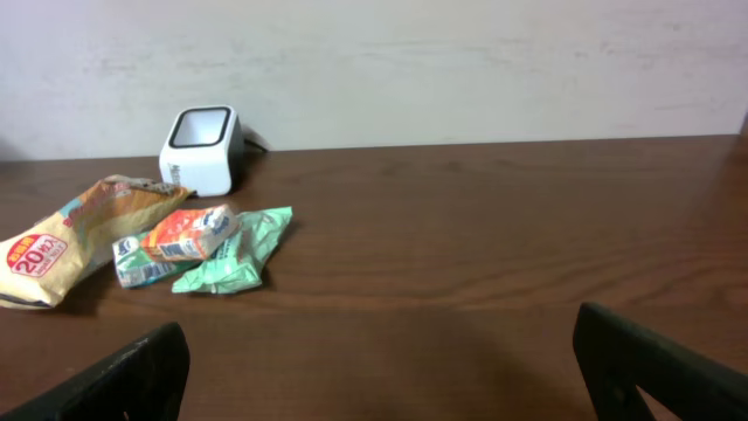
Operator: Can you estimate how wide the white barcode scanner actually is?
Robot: 10.3 centimeters
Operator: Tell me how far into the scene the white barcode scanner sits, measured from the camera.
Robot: 46.9 centimeters
